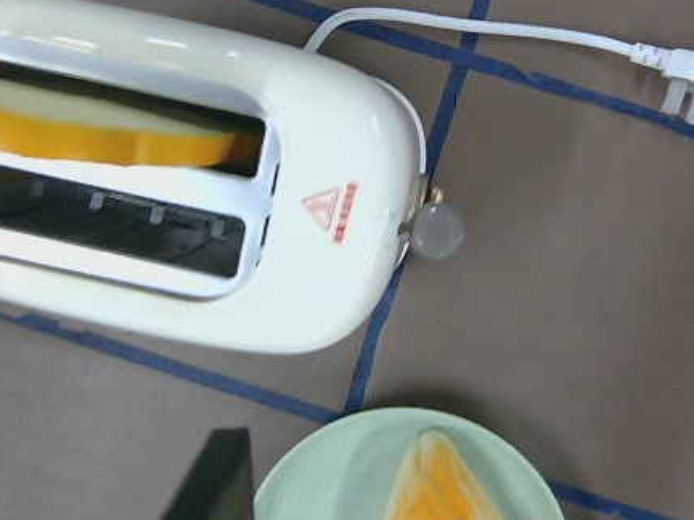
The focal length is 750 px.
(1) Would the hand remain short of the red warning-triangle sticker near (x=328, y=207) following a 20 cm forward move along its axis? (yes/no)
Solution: No.
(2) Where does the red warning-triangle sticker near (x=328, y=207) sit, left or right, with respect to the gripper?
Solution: Left.
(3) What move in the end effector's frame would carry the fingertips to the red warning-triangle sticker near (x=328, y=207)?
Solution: 4.7 cm left / 2.8 cm up / 13.7 cm forward.
